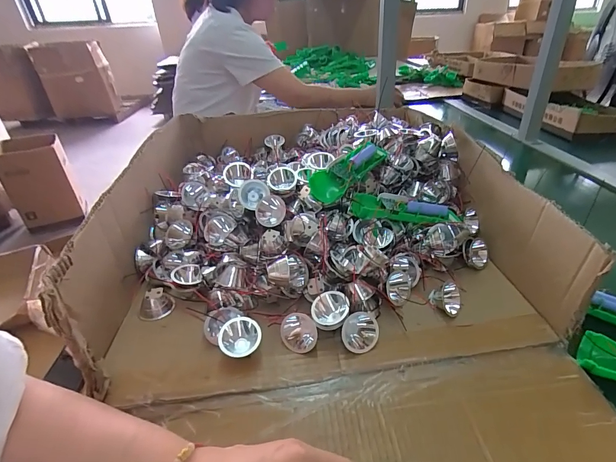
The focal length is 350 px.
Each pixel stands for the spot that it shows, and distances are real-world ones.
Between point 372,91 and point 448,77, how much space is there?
18.85 inches

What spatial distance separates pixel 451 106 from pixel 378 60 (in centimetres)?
48.1

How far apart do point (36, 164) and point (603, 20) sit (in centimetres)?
191.2

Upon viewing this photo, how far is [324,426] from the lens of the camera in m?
0.323

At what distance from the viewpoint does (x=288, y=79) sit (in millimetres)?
879

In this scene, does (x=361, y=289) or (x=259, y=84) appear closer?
(x=361, y=289)

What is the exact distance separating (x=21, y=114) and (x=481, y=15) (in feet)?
8.188

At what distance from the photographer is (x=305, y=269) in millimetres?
426

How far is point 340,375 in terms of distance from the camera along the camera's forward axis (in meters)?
0.359

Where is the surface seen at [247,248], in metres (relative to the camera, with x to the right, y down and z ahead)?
(-0.076, 0.022, 0.454)

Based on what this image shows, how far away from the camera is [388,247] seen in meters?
0.450

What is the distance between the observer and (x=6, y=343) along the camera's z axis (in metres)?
0.260

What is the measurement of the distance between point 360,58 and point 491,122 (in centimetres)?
67.4

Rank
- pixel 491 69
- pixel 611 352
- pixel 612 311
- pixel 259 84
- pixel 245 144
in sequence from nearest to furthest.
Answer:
pixel 611 352 < pixel 612 311 < pixel 245 144 < pixel 259 84 < pixel 491 69

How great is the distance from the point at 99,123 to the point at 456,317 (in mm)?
2263

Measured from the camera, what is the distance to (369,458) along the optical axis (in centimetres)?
29.8

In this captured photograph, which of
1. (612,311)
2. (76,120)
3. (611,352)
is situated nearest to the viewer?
(611,352)

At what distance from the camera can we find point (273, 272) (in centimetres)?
41.2

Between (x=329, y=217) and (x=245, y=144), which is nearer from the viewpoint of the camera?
(x=329, y=217)

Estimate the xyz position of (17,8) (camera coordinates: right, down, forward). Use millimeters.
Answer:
(-1108, -854, 1410)

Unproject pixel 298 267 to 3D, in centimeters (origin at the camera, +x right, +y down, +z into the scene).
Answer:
(-1.0, 4.5, 43.6)

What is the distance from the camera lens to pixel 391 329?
0.400 m

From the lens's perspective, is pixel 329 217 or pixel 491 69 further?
pixel 491 69
